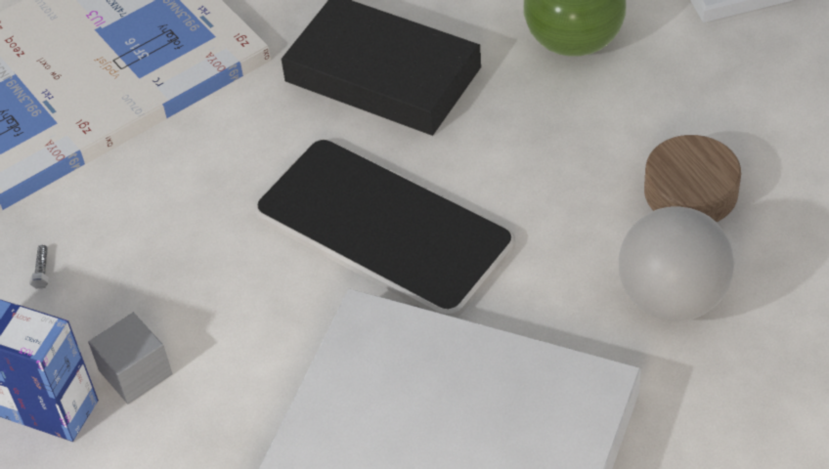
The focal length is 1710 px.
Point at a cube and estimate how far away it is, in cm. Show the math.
Position in the image: (130, 358)
Opposite edges: (110, 327), (151, 388)
Span in pixels = √((151 - 110)² + (388 - 327)²) = 73 px
True span ≈ 4.0 cm
Depth = focal length · true span / span in pixels = 1710 · 4.0 / 73 = 93.7 cm
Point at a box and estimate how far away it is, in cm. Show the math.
Position in the image: (382, 63)
Opposite edges: (302, 33), (462, 92)
Span in pixels = √((462 - 302)² + (92 - 33)²) = 171 px
True span ≈ 10.7 cm
Depth = focal length · true span / span in pixels = 1710 · 10.7 / 171 = 107.0 cm
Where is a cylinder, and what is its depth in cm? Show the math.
Position in the image: (693, 176)
Opposite edges: (645, 167), (739, 183)
Span in pixels = √((739 - 645)² + (183 - 167)²) = 95 px
True span ≈ 5.4 cm
Depth = focal length · true span / span in pixels = 1710 · 5.4 / 95 = 97.2 cm
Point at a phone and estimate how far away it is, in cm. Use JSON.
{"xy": [386, 228], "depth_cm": 96.9}
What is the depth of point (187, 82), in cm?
104.4
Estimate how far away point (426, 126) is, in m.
1.016
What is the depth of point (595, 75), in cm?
104.4
